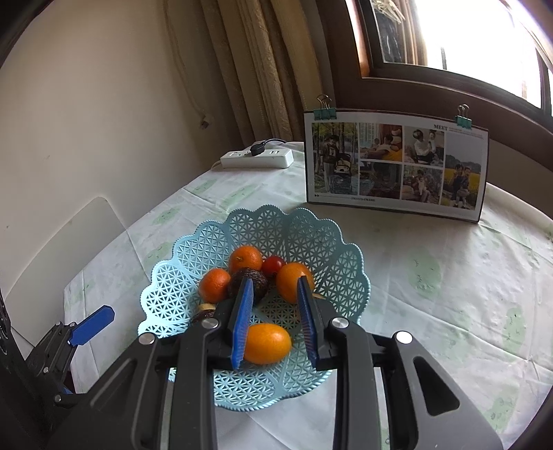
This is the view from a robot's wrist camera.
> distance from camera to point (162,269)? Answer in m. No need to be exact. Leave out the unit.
0.21
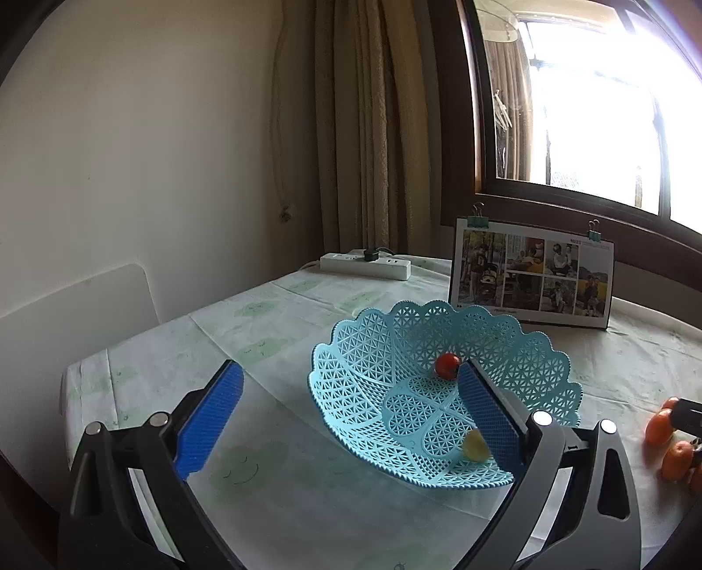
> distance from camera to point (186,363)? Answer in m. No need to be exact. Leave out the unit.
0.27
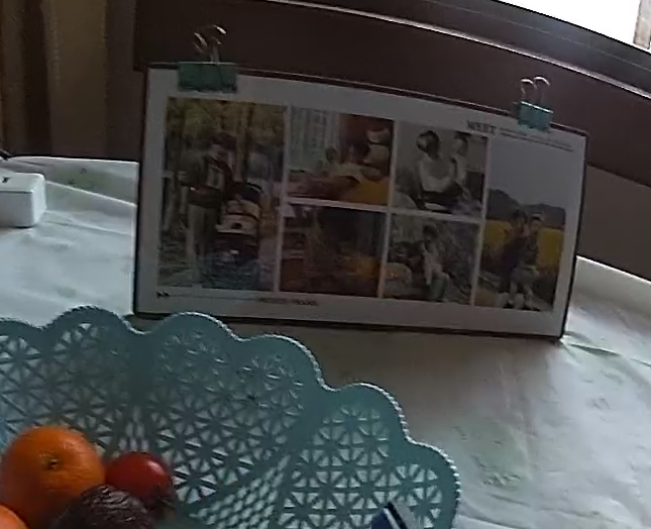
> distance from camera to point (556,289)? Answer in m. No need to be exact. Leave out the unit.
0.41
